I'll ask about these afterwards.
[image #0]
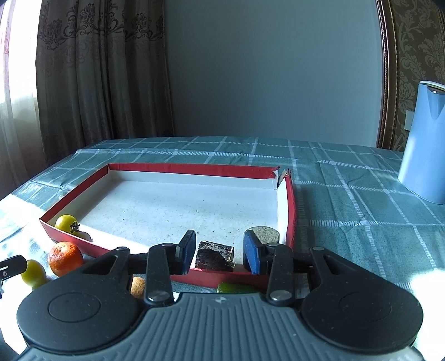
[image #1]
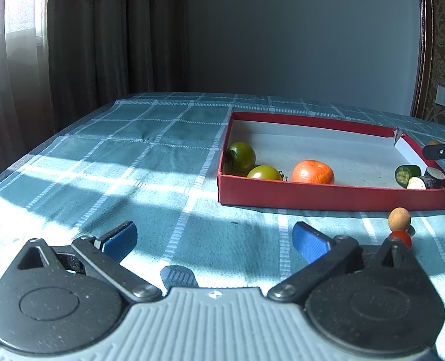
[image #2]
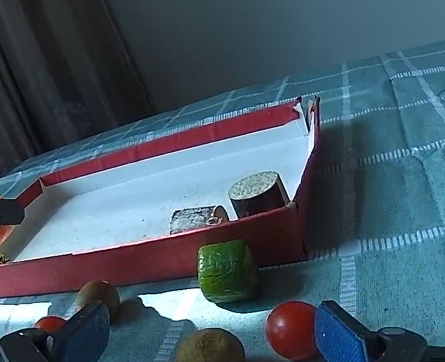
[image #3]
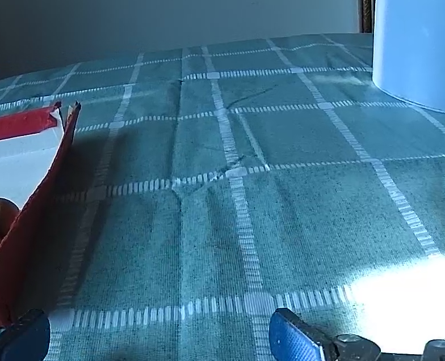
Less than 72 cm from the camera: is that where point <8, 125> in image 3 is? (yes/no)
yes

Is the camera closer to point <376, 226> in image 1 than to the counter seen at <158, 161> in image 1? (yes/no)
yes

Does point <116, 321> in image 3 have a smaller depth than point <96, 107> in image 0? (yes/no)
yes

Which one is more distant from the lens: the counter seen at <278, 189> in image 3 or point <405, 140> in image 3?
point <405, 140> in image 3

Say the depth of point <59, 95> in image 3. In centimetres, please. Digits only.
42.7

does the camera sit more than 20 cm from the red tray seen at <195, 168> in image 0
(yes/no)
yes

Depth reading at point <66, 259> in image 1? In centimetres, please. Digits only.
8.0

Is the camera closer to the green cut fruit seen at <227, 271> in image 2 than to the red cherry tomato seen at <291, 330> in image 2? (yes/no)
no

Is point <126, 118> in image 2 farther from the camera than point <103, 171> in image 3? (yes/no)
yes

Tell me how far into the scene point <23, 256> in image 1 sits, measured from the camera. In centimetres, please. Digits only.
6.8

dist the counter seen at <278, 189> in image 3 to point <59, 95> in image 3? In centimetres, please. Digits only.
29.3

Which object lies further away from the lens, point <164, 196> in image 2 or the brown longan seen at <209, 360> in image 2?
point <164, 196> in image 2

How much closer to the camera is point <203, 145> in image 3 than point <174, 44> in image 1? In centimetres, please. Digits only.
79.7

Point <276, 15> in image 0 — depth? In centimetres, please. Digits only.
75.6

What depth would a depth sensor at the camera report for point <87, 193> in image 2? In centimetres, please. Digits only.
46.5

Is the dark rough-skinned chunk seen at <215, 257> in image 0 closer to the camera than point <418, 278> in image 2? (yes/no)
yes

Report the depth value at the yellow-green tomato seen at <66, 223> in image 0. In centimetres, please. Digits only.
20.5

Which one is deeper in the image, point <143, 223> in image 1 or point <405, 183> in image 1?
point <405, 183> in image 1

